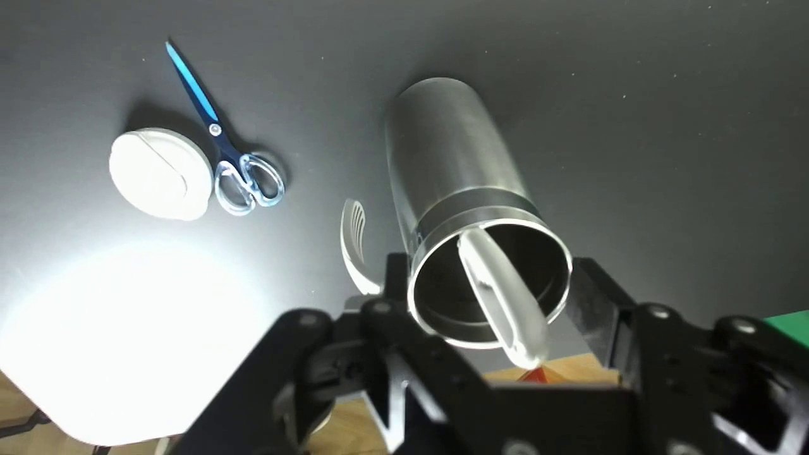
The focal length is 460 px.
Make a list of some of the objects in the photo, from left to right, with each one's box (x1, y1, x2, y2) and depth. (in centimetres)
- blue scissors: [166, 41, 285, 216], 43.5 cm
- silver metal cup: [341, 78, 572, 349], 26.1 cm
- white plastic utensil: [458, 228, 549, 369], 15.8 cm

